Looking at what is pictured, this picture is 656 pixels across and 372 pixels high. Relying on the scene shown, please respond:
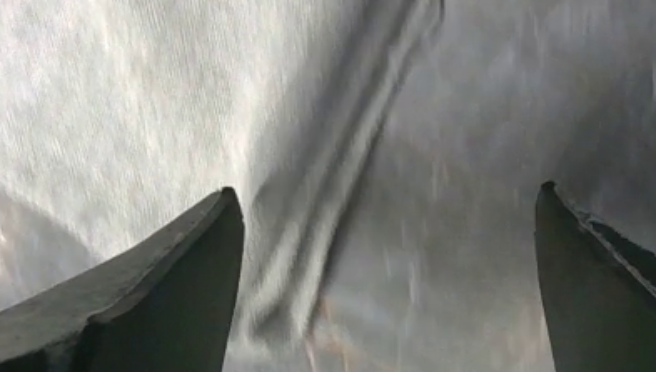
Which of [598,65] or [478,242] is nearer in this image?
[598,65]

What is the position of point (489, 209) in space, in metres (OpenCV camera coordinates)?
(0.036, 0.005, 0.159)

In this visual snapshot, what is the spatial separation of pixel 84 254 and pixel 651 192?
159 mm

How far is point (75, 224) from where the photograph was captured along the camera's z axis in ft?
0.72

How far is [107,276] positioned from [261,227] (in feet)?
0.28

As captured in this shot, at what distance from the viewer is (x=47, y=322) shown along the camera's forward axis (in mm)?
85

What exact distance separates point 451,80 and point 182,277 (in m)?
0.07

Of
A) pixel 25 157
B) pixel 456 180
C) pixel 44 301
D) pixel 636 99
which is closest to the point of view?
pixel 44 301

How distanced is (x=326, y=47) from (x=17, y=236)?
0.407 ft

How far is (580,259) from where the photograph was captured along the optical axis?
0.11 meters

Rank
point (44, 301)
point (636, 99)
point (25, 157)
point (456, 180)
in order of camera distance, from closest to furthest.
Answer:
point (44, 301), point (636, 99), point (456, 180), point (25, 157)

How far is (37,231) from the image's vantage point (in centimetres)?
22.7

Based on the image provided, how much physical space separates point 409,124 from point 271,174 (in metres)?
0.04

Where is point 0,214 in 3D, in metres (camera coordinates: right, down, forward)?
(-0.100, 0.008, 0.233)

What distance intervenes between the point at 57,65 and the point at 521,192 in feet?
0.43

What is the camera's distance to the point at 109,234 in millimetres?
214

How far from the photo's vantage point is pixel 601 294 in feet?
0.33

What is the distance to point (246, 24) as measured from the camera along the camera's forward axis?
17.4 centimetres

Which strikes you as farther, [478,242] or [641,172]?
[478,242]

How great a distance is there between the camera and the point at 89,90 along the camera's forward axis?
203 mm

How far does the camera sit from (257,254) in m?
0.19

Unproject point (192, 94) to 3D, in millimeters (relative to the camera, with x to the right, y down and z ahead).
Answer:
(-34, -24, 187)

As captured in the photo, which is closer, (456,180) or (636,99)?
(636,99)
